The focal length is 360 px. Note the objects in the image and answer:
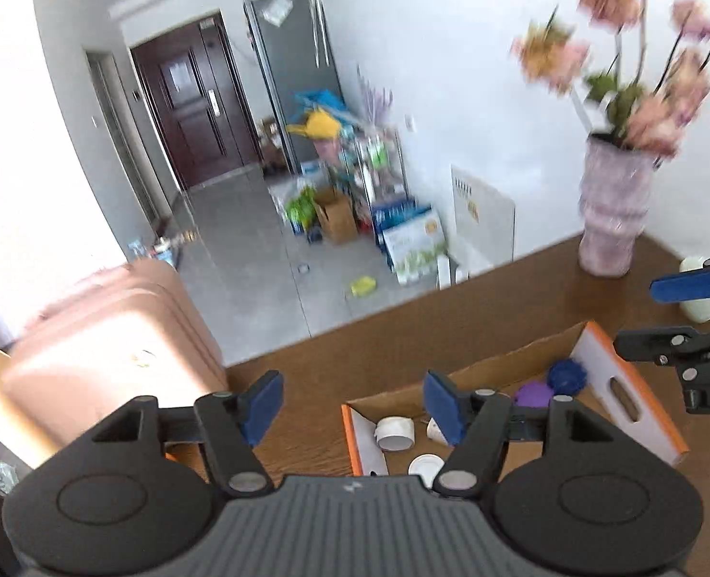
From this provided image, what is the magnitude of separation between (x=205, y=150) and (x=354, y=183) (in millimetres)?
2801

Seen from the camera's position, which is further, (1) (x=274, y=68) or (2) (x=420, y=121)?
(1) (x=274, y=68)

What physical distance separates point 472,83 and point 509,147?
0.273 m

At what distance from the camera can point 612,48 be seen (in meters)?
0.465

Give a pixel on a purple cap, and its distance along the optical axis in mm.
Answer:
(533, 393), 379 mm

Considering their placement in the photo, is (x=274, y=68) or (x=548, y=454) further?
(x=274, y=68)

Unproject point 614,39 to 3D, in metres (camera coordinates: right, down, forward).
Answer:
(0.528, -0.508, 0.448)

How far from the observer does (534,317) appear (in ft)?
1.639

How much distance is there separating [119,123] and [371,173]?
2.802 m

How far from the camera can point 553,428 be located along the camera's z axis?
73 millimetres

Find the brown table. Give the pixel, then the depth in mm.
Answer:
(357, 353), 527 mm

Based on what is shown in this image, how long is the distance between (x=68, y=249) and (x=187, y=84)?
2.550 metres

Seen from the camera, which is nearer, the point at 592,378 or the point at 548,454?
the point at 548,454

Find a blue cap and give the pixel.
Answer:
(567, 375)

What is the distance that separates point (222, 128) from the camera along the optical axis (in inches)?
151.36

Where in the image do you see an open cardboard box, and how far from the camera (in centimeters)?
(496, 369), 39.1 centimeters

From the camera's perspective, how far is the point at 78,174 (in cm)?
179.4

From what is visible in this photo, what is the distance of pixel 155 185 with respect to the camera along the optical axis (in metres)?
3.344

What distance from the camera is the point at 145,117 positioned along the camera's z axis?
130.65 inches

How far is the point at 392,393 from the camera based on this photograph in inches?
15.25

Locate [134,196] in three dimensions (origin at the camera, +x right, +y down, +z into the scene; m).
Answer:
(-1.988, -0.831, 2.727)

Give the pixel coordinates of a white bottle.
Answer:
[705,305]
